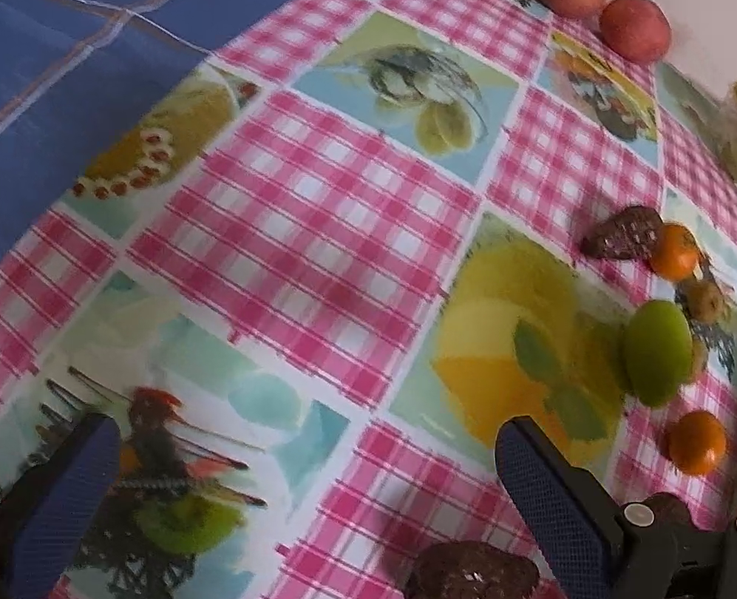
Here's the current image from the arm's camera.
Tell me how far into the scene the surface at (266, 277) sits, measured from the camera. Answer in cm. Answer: 18.3
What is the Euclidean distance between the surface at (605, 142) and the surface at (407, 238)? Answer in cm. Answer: 18.8
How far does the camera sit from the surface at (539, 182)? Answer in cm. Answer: 24.5
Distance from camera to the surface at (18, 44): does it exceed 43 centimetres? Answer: No.
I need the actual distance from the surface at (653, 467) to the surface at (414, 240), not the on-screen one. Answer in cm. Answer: 17.7
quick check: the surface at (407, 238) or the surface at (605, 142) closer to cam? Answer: surface at (407, 238)
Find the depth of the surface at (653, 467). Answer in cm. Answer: 19.5
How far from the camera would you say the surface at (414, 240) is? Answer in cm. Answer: 20.8
